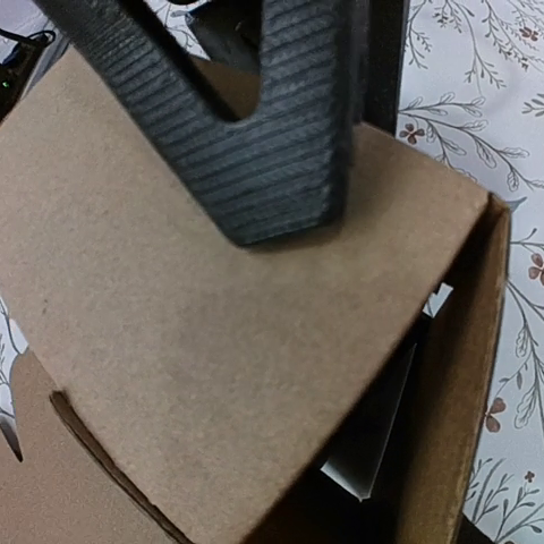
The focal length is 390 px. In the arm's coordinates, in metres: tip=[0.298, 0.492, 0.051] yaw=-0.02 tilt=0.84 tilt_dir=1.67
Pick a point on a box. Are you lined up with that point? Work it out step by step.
Box: pixel (196, 368)
Where the gripper would land if lowered straight down: (344, 457)
Offset right in the picture ≈ -0.008 m
Offset up in the picture ≈ 0.019 m
Picture right, in the arm's axes = (cos(yaw), sin(yaw)) = (cos(-0.02), sin(-0.02)) = (1.000, -0.020)
Picture up, in the arm's axes = (-sin(yaw), cos(yaw)) = (0.020, 1.000)
Move = offset right × picture right + offset up × picture up = -0.008 × (1.000, -0.020) + 0.019 × (0.020, 1.000) = (-0.008, 0.019) m
Target = tip + move = (0.298, 0.492) + (-0.008, 0.019) = (0.290, 0.511) m
Distance to move = √((-0.008)² + 0.019²) = 0.021 m
Lined up (within 0.02 m)? 0.021 ≥ 0.02, so no
